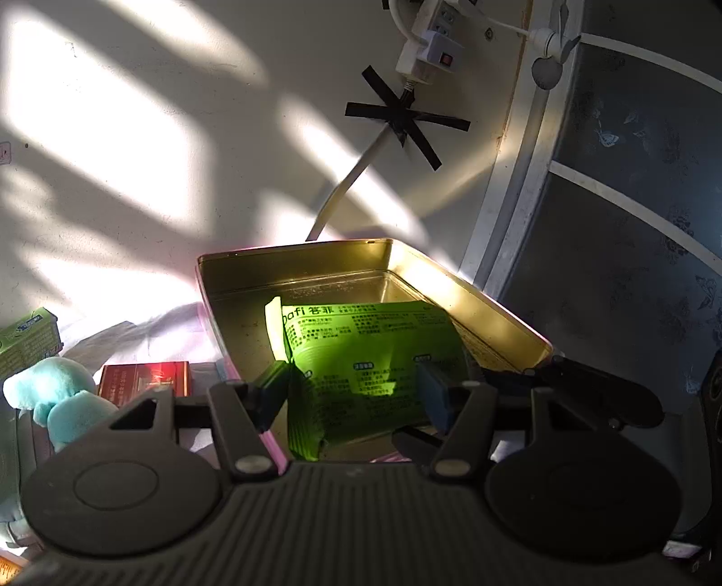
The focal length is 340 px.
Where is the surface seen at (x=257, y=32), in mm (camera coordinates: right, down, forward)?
(-102, -278, 275)

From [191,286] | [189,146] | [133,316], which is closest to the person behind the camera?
[189,146]

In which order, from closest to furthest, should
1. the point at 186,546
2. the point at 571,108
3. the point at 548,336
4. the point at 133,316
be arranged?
the point at 186,546, the point at 133,316, the point at 571,108, the point at 548,336

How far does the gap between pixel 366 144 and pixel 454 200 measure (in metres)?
0.226

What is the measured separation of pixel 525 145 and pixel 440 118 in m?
0.196

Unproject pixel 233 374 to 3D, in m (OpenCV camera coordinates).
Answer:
(-0.086, 0.061, 0.228)

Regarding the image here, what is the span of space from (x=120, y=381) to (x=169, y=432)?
243 millimetres

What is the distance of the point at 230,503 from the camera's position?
1.94 inches

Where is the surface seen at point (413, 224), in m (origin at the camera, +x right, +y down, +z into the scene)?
(0.102, -0.110, 0.556)

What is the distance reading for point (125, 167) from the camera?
0.283 meters

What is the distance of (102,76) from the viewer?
0.699 ft

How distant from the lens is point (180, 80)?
265 mm

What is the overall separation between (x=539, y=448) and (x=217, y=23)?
40.6cm

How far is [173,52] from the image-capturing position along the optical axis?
243mm

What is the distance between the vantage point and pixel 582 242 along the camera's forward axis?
50.8 cm

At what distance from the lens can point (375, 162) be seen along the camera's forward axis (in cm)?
45.0

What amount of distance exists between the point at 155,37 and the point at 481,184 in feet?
1.900

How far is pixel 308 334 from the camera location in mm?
152

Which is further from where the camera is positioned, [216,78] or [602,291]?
[602,291]

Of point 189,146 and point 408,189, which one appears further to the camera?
point 408,189

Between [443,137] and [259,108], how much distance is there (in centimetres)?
29.7

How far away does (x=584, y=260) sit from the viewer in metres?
0.511

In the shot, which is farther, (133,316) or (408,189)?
(408,189)
